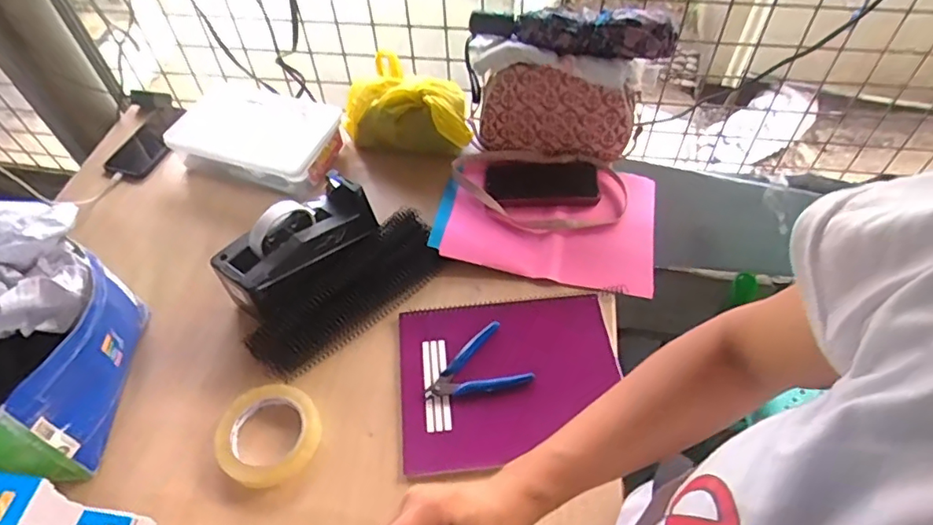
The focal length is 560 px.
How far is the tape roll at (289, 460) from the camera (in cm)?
59.1
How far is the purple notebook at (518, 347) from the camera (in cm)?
62.8
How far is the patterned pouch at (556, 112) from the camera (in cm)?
79.0
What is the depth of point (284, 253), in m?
0.65
